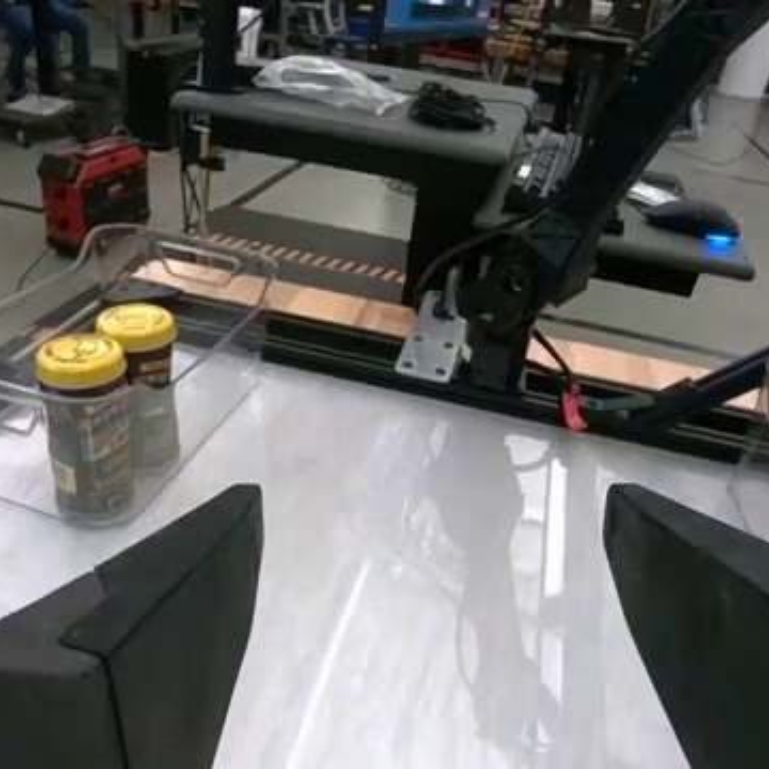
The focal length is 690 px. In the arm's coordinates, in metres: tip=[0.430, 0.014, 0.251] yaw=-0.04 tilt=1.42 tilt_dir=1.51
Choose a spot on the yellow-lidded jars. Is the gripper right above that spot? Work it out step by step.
Yellow-lidded jars: pixel (107, 406)
Spot straight below the gripper: below the picture
Gap right in the picture ≈ -0.146 m
Gap up in the picture ≈ 0.260 m
Picture right, in the arm's axes = (cos(yaw), sin(yaw)) = (cos(-0.04), sin(-0.04)) = (0.999, -0.040)
Picture up, in the arm's axes = (-sin(yaw), cos(yaw)) = (0.040, 0.999)
Move = gap right · picture right + gap up · picture up = -0.146 · (0.999, -0.040) + 0.260 · (0.040, 0.999) = (-0.135, 0.266) m
New position = tip + move = (0.430, 0.014) + (-0.135, 0.266) = (0.295, 0.280) m
Length of the move = √((-0.135)² + 0.266²) = 0.298 m
Lined up (within 0.02 m)? 0.298 ≥ 0.02, so no
